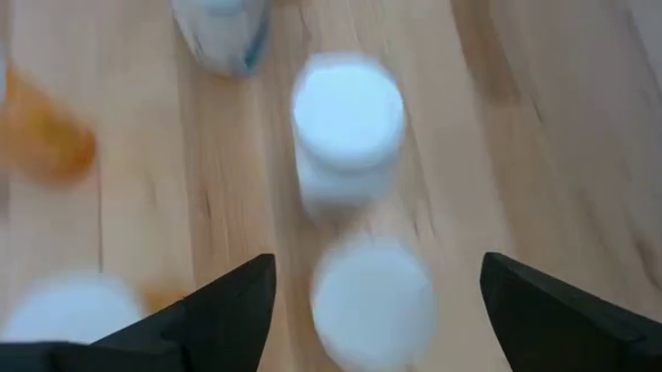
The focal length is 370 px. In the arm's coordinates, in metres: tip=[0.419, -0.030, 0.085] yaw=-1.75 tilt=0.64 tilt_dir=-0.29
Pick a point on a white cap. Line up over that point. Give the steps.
White cap: pixel (347, 118)
Spot straight below the gripper: (367, 279)
Error right in the image: about -0.010 m
Error up in the image: about 0.051 m
Image right, in the arm's axes = (cos(yaw), sin(yaw)) = (cos(-1.75), sin(-1.75)) = (-0.178, -0.984)
Image up, in the arm's axes = (-sin(yaw), cos(yaw)) = (0.984, -0.178)
Move = error right * image right + error up * image up = -0.010 * (-0.178, -0.984) + 0.051 * (0.984, -0.178) = (0.052, 0.001) m
Target = tip + move = (0.419, -0.030) + (0.052, 0.001) = (0.471, -0.029) m
Length of the move = sqrt(0.052^2 + 0.001^2) = 0.052 m
Lined up to begin with (within 0.02 m)? 0.052 >= 0.02, so no
